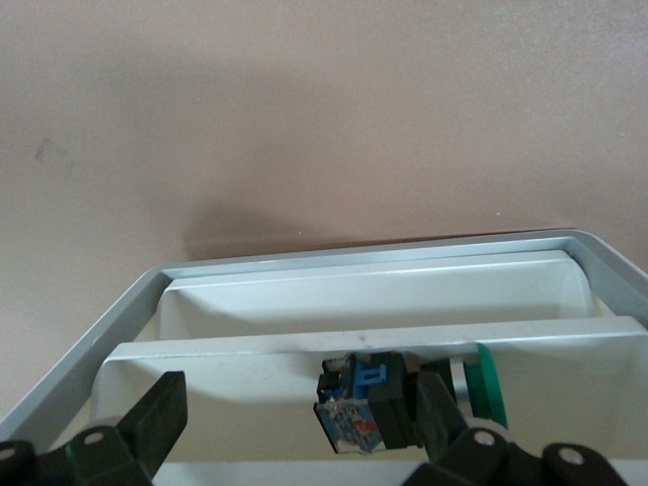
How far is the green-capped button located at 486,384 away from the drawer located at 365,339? ~53 mm
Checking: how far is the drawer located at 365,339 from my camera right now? ~178 mm
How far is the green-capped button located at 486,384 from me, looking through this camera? ~154 mm
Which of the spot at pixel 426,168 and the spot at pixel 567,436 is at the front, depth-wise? the spot at pixel 567,436
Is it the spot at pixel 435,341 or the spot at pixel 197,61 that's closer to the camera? the spot at pixel 435,341
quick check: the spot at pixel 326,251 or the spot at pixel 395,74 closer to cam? the spot at pixel 395,74
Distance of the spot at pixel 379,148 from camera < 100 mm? no
